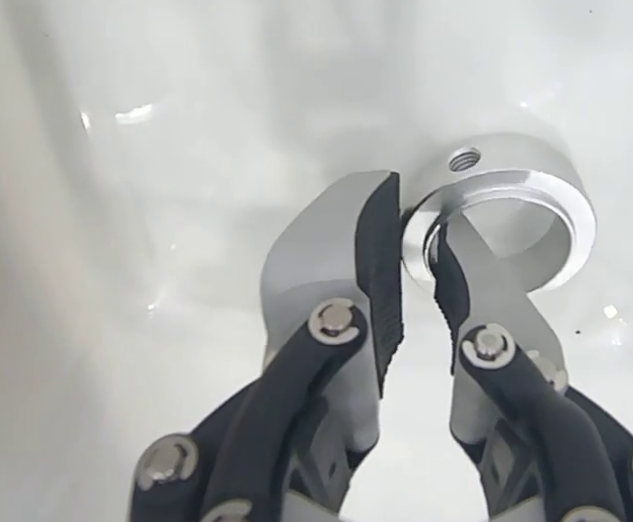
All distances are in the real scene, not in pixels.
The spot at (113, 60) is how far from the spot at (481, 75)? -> About 8.0 centimetres.
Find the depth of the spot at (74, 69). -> About 11.2 centimetres.
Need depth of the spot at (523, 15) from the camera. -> About 8.9 centimetres.
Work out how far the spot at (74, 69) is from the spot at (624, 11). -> About 11.8 centimetres.
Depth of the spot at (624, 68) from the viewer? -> About 9.3 centimetres.
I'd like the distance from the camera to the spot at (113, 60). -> About 10.9 centimetres.
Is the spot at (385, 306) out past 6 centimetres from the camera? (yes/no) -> Yes.
